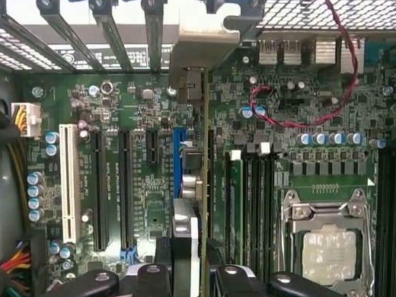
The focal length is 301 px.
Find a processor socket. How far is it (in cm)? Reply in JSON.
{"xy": [328, 252], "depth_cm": 23.3}
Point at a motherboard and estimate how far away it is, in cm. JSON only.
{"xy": [136, 119], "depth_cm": 22.7}
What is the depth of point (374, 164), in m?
0.237
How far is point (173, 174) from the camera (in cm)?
22.7
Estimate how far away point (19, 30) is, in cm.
13.4
